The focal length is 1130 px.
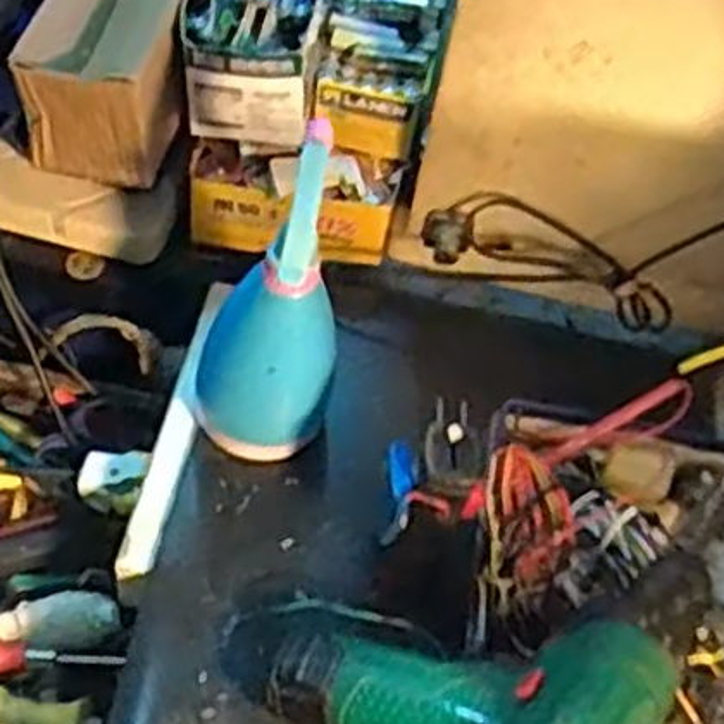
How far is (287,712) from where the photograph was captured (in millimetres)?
588

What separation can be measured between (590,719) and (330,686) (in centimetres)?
12.9

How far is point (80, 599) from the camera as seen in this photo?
72.4cm

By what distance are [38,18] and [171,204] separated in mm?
152

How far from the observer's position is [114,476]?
0.716m

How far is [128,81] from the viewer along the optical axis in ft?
2.156

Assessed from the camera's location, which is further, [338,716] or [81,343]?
[81,343]

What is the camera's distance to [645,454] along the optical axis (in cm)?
70.6

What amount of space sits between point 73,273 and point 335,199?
0.630 ft

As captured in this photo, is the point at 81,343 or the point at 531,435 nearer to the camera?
the point at 531,435

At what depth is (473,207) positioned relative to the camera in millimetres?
764

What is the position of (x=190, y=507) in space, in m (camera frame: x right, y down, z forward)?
(-0.103, 0.087, 0.676)

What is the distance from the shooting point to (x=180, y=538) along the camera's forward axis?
2.178 feet

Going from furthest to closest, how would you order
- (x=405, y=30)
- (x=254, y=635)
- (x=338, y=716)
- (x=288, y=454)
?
(x=405, y=30), (x=288, y=454), (x=254, y=635), (x=338, y=716)

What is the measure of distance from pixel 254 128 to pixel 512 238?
19.2cm

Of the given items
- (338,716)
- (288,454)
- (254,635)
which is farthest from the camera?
(288,454)

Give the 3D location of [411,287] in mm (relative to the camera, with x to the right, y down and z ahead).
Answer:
(36, -55, 833)

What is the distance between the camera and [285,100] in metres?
0.714

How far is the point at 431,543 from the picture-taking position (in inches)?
26.30

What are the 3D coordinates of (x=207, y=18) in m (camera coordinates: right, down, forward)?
(-0.099, -0.221, 0.710)

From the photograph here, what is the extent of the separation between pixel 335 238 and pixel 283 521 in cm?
20.7

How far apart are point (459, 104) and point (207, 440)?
0.872 feet

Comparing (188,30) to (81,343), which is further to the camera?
(81,343)
